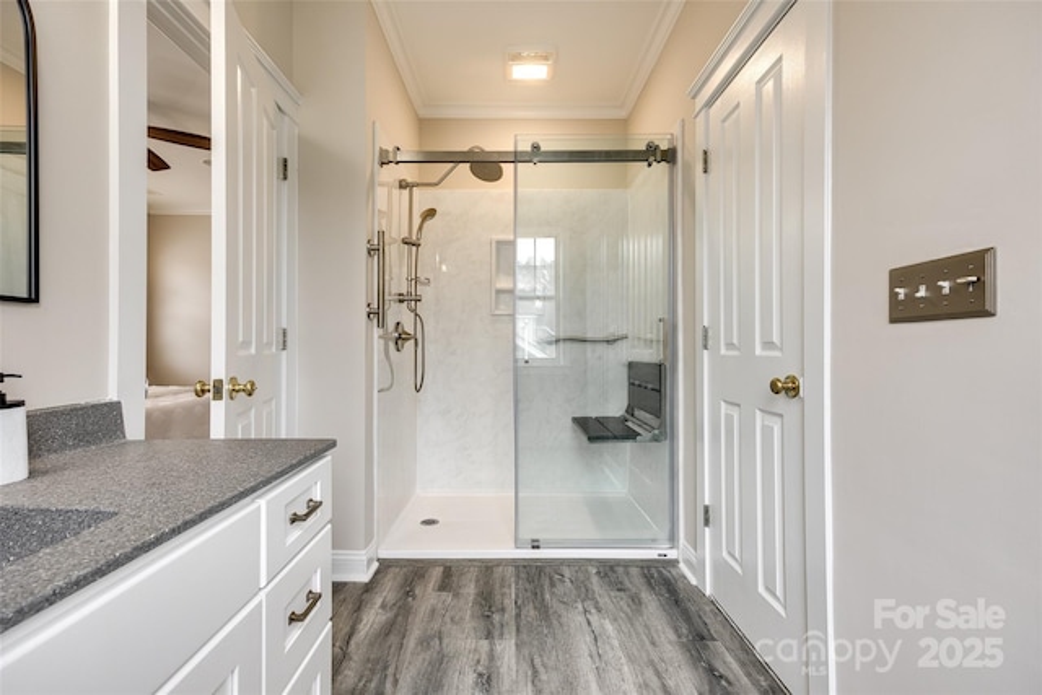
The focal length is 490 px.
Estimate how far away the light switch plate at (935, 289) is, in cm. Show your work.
Edge pixels: (888, 289), (995, 281)
Real size: about 19.8 cm
Apparent size = sqrt((995 - 888)^2 + (289 - 281)^2) = 107 px
Distance = focal length * real size / apparent size = 490 * 19.8 / 107 = 90.7 cm
